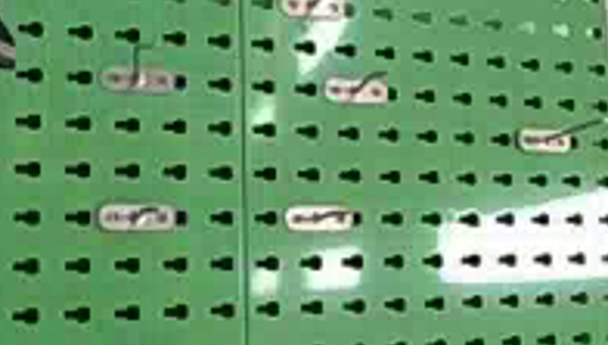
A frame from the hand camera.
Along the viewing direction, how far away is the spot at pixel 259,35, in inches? about 34.0 inches
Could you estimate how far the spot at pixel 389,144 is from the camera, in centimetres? about 88.3 centimetres
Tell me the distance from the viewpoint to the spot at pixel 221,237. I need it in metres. about 0.805 metres
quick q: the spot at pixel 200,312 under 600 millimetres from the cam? no
